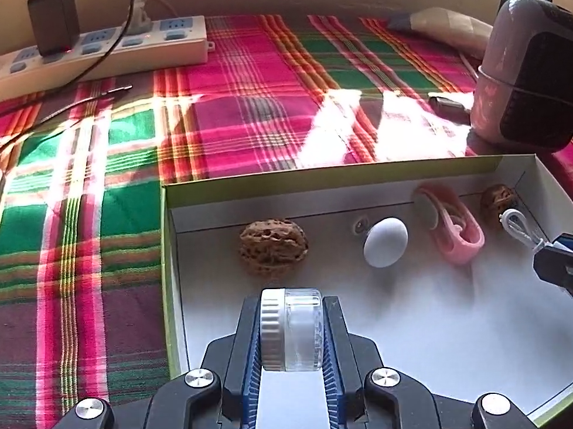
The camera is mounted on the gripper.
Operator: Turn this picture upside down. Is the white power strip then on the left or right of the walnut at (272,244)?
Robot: Right
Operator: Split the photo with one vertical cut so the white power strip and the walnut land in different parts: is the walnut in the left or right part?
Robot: Right
